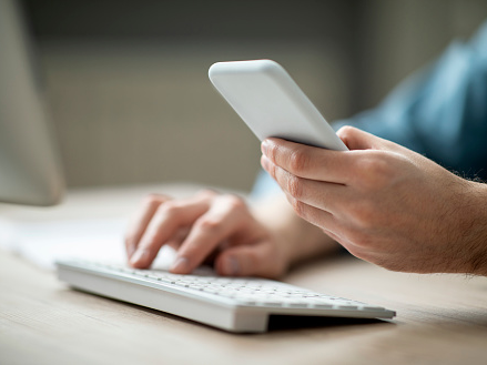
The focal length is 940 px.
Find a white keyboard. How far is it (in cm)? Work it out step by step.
Location: (213, 294)
Edges: (60, 277), (389, 317)
Apparent size = √((389 - 60)² + (317 - 277)²) = 331 px
Physical size ≈ 20.9 cm
Depth = focal length · physical size / apparent size = 940 · 20.9 / 331 = 59.4 cm
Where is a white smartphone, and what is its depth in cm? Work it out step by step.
Location: (272, 103)
Edges: (213, 64), (346, 150)
Apparent size = √((346 - 213)² + (150 - 64)²) = 158 px
Physical size ≈ 9.6 cm
Depth = focal length · physical size / apparent size = 940 · 9.6 / 158 = 57.1 cm
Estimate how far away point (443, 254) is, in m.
0.595
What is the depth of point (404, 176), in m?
0.573
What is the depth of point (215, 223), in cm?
72.2
